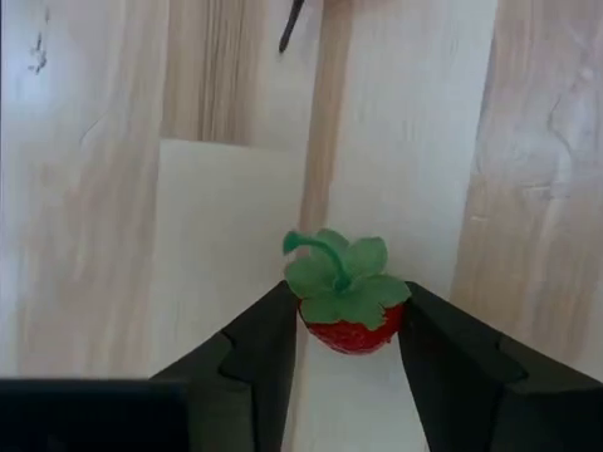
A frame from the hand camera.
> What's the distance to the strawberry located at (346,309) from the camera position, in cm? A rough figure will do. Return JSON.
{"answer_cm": 10}
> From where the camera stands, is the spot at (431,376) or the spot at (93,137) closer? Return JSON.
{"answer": "spot at (431,376)"}
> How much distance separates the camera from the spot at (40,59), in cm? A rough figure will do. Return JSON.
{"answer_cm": 12}
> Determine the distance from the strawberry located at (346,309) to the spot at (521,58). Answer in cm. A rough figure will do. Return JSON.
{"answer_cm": 8}
